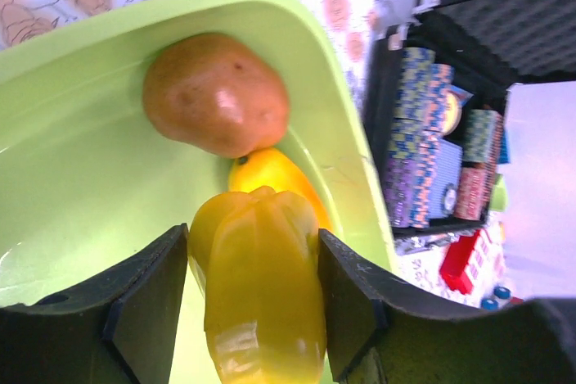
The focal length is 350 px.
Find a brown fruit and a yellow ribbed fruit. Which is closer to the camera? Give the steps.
Brown fruit: pixel (214, 92), depth ≈ 18.5 cm
Yellow ribbed fruit: pixel (263, 295), depth ≈ 11.1 cm
Comparison: 11.1 < 18.5
Closer: yellow ribbed fruit
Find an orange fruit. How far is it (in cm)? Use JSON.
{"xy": [276, 173], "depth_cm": 23.4}
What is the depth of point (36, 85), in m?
0.151
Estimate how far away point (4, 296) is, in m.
0.185
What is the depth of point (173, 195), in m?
0.236
